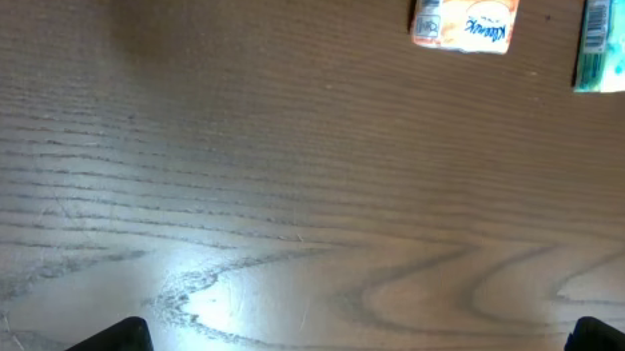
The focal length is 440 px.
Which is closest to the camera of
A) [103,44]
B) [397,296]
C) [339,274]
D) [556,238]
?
[103,44]

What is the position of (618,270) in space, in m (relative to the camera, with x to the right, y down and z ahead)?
(0.297, 0.092, 0.388)

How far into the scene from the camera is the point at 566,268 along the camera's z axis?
0.362 meters

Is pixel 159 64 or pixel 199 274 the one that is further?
pixel 199 274

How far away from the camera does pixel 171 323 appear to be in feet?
0.842

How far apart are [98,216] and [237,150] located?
0.076m

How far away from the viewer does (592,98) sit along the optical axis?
31.3 centimetres

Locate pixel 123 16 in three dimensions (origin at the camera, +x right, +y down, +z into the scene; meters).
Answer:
(-0.084, -0.071, 0.206)

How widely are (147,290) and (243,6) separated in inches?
6.30

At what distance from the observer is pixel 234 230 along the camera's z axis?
252 millimetres

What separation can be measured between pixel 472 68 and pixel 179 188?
191mm

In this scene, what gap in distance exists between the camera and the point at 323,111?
24.8 cm

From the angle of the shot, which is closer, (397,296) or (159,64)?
(159,64)

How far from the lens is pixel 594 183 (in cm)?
34.2

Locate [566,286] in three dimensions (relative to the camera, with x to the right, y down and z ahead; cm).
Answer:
(23.1, 10.1, 36.8)

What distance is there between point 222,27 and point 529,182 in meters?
0.243

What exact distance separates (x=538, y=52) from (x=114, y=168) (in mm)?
272

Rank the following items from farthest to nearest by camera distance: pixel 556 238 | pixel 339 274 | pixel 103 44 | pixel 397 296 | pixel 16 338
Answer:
pixel 556 238 → pixel 397 296 → pixel 339 274 → pixel 16 338 → pixel 103 44

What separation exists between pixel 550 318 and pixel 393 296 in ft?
0.594

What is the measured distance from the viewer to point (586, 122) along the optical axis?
31.8cm

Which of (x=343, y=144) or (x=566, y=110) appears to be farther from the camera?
(x=566, y=110)

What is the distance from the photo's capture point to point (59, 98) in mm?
207

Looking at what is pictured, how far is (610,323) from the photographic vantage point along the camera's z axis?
0.411 m
